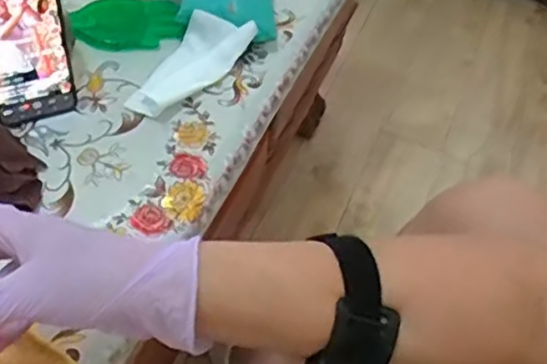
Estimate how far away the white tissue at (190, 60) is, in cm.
66.6
